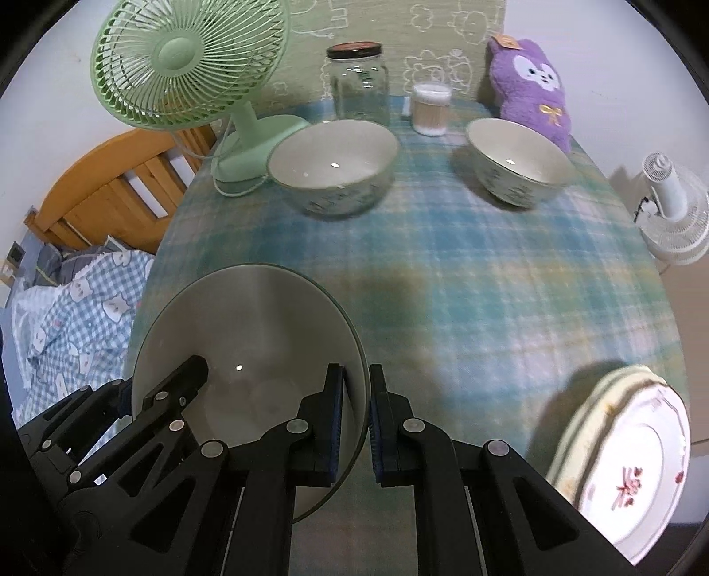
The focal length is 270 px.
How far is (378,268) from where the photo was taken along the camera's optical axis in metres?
0.239

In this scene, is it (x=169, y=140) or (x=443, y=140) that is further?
(x=169, y=140)

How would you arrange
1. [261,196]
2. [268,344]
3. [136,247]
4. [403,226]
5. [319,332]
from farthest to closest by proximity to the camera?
[136,247], [261,196], [403,226], [268,344], [319,332]

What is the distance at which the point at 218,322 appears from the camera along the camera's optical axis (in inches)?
5.77

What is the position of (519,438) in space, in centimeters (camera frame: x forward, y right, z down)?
(16.0, 12.7, 10.3)

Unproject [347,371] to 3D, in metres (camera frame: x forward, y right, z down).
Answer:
(0.111, -0.002, 0.029)

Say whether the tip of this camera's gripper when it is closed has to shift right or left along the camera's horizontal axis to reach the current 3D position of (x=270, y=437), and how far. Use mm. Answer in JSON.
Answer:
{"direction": "left", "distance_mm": 25}

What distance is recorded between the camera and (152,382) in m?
0.117

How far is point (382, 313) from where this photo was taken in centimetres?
22.0

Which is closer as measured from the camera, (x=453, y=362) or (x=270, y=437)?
(x=270, y=437)

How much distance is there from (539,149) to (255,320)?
13.34 inches

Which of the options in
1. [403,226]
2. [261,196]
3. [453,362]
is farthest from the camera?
[261,196]

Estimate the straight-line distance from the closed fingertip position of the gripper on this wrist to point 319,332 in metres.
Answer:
0.028

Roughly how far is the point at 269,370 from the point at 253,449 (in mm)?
95

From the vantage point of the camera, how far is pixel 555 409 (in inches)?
6.45

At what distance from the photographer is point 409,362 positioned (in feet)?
0.655

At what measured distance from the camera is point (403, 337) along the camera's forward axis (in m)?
0.209

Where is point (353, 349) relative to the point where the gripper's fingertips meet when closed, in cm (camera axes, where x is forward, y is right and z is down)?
(-2.4, 0.0, -1.8)

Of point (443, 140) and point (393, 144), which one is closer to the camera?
point (393, 144)

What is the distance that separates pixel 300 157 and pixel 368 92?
0.136 m

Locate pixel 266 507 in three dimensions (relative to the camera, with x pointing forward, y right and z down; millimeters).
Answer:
(47, -19, 46)

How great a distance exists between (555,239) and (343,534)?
0.341m

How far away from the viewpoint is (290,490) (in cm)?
5.8

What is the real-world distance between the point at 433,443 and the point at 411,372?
0.130 meters

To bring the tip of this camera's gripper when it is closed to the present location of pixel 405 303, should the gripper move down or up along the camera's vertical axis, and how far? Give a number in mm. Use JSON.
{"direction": "up", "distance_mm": 36}

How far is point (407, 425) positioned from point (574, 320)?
225 mm

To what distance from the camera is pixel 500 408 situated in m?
0.173
